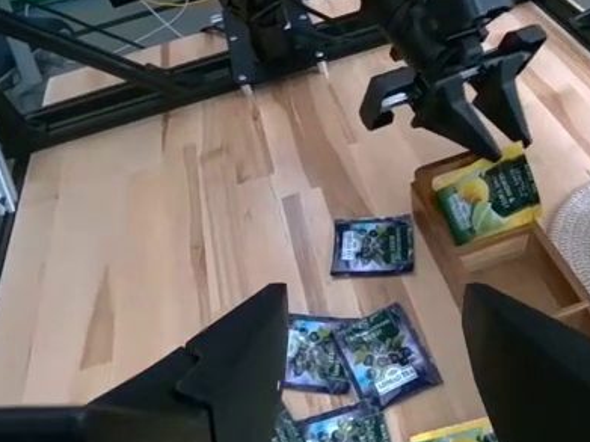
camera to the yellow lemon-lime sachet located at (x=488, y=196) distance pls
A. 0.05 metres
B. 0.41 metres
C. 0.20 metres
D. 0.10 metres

B

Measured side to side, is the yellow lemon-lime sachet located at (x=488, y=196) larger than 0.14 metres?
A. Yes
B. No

B

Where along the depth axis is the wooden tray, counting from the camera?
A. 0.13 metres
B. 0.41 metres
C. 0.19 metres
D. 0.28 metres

B

